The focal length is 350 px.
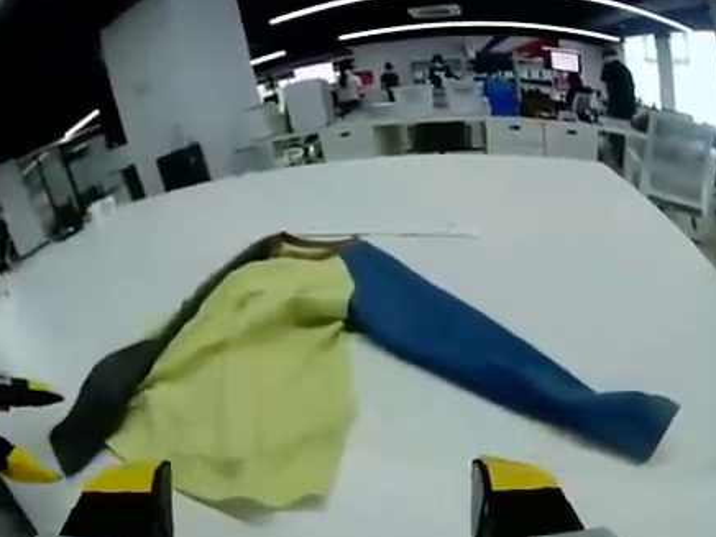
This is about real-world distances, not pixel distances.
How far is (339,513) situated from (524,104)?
246.4cm

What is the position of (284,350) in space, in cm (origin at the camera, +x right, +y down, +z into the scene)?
(-7.0, 7.9, 32.5)

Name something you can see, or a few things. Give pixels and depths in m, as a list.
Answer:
- blue sleeve [501,362]: 0.261 m
- white table [575,230]: 0.477 m
- dark grey sleeve [115,386]: 0.273 m

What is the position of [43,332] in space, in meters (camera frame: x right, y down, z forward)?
(-0.603, 0.102, 0.459)

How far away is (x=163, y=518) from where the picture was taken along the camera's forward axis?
67 mm

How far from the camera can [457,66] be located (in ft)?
15.958

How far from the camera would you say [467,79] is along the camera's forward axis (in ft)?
6.764

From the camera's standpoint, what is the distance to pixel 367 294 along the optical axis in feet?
1.218

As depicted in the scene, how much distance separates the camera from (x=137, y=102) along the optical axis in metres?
2.589

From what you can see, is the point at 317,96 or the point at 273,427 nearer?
the point at 273,427

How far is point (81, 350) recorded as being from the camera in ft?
1.272

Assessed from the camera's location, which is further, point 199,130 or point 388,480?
point 199,130

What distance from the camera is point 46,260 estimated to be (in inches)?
39.20

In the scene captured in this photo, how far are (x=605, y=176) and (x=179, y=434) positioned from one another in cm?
101.1

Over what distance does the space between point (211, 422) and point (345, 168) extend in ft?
2.902

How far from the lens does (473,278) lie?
0.402 metres

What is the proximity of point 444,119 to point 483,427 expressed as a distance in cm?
230.2
